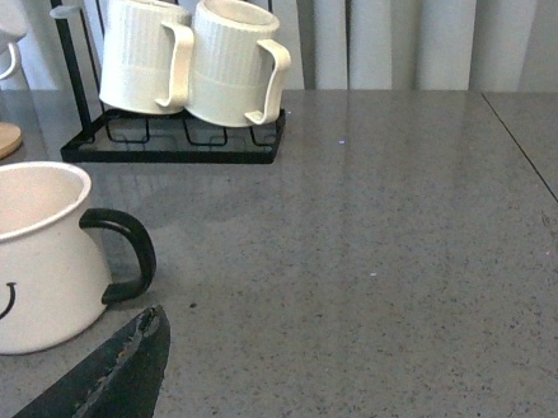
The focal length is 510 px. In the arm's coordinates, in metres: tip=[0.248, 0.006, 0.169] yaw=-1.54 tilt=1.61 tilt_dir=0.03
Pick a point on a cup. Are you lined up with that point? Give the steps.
Cup: at (5, 256)
Where the gripper would land if it went straight down: below the picture
Offset right in the picture: about -0.163 m
Offset up in the picture: about 0.128 m
Picture right, in the arm's axes = (cos(yaw), sin(yaw)) = (cos(-1.54), sin(-1.54)) = (0.031, -1.000)
Picture up, in the arm's axes = (-sin(yaw), cos(yaw)) = (1.000, 0.031)
Move = offset right * picture right + offset up * picture up = -0.163 * (0.031, -1.000) + 0.128 * (1.000, 0.031) = (0.123, 0.167) m
Goal = tip + move = (0.248, 0.006) + (0.123, 0.167) = (0.371, 0.173) m
Distance to move = sqrt(0.123^2 + 0.167^2) = 0.207 m
Lined up (within 0.02 m)? 0.207 >= 0.02, so no
